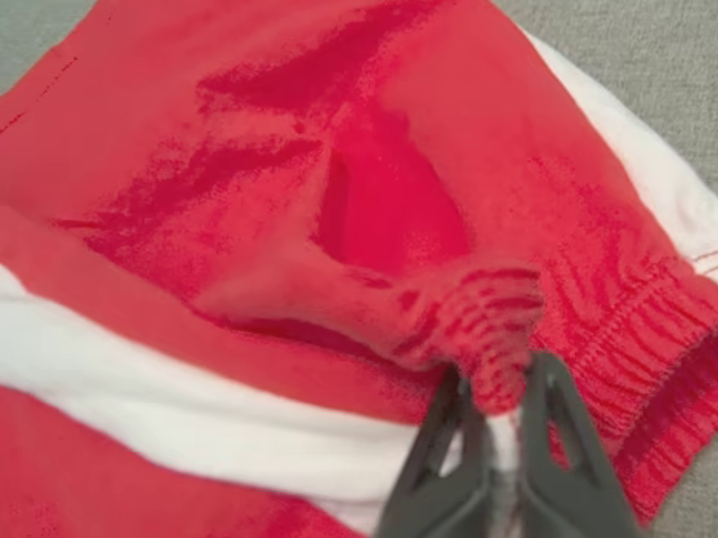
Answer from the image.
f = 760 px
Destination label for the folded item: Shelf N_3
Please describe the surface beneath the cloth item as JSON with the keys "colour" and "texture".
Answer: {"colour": "grey", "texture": "fabric-like"}
The spot at 631,332 — depth?
Answer: 0.138 meters
How far away from the viewer does point 500,53 sit?
Answer: 0.199 meters
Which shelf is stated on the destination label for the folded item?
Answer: The destination label states shelf N_3.
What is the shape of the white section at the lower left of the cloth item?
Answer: A long band
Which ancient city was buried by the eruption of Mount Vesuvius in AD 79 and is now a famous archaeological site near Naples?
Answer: The ancient city was Pompeii.
Of point 222,484 and point 102,117, is the latter farther from the camera?
Answer: yes
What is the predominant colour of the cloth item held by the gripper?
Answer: Red
